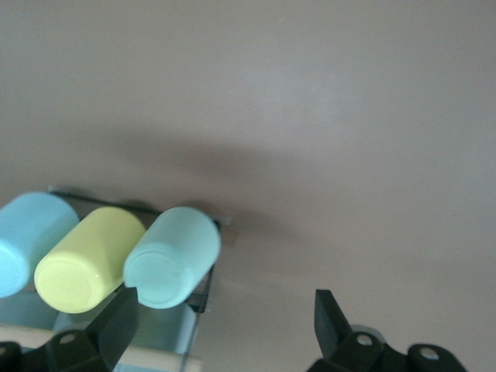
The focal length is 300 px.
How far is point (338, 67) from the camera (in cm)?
35.5
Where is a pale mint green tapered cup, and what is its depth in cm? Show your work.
Position in the image: (178, 249)
Edge pixels: (143, 235), (201, 280)
Span in pixels = sqrt((201 - 143)^2 + (280 - 235)^2) = 73 px
Real span ≈ 6.3 cm
Distance from the camera = focal length * real span / span in pixels = 300 * 6.3 / 73 = 25.9 cm
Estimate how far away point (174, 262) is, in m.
0.237
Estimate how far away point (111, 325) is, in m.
0.120
